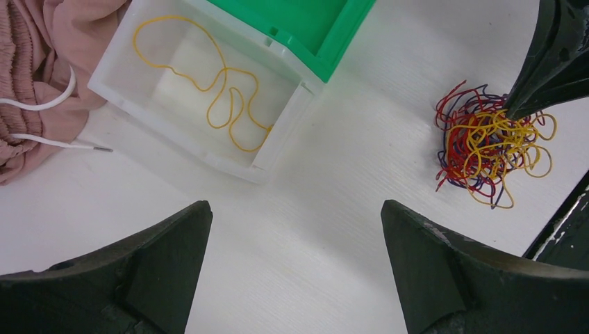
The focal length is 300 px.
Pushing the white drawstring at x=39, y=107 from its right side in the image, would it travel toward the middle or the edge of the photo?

the edge

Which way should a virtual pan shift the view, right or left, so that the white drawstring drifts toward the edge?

right

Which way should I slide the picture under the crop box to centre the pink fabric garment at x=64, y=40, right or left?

right

